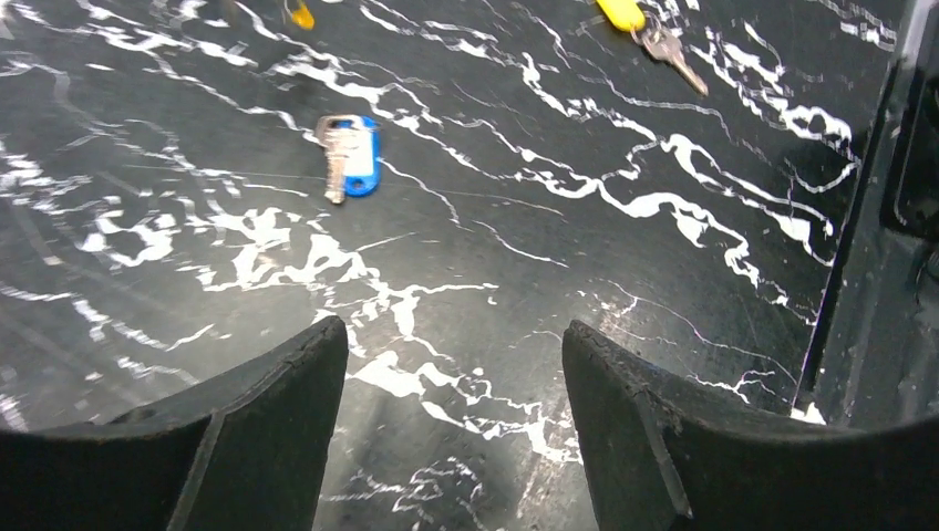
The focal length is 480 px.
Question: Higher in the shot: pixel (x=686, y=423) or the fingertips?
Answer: the fingertips

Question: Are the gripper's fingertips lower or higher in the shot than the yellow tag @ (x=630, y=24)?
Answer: lower

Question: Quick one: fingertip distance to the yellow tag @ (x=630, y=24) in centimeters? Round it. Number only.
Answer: 25

